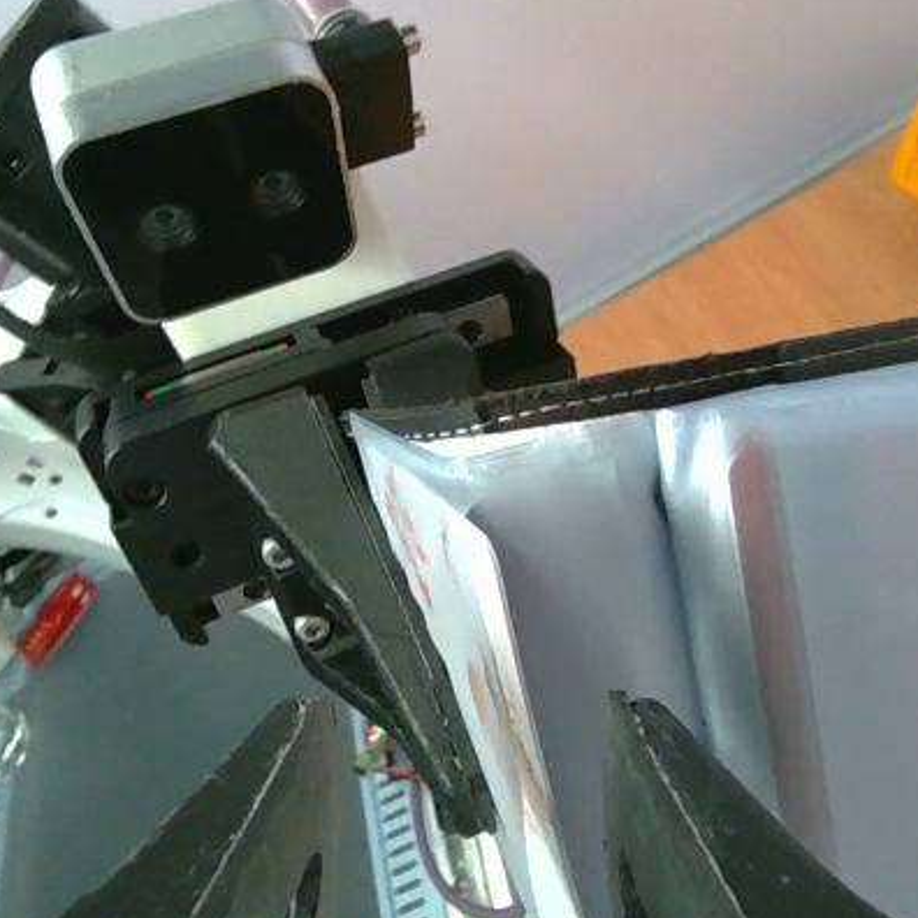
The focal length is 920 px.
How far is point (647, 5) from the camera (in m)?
0.635
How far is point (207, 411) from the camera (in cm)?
16.9
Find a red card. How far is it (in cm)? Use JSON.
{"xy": [77, 592], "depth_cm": 85.1}
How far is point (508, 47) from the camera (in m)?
0.635
